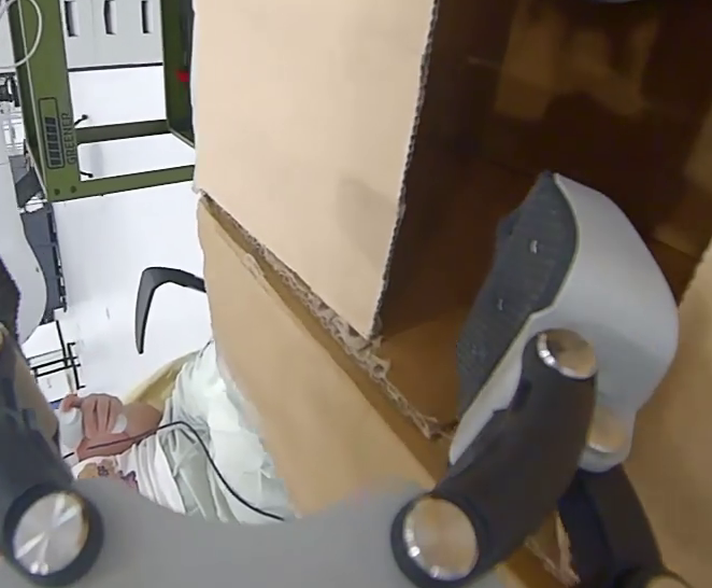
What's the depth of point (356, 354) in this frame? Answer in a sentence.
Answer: Point (356, 354) sits 166 millimetres from the camera.
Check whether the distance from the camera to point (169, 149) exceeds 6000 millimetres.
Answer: No.
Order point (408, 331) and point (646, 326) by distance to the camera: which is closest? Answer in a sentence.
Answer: Measured from the camera, the closer of point (408, 331) and point (646, 326) is point (646, 326).
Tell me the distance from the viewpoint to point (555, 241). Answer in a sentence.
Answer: Looking through the camera, point (555, 241) is about 91 millimetres away.
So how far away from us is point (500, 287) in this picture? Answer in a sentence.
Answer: By my estimate, point (500, 287) is 99 millimetres from the camera.
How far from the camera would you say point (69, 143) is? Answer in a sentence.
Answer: Along the camera's viewing axis, point (69, 143) is 680 millimetres out.
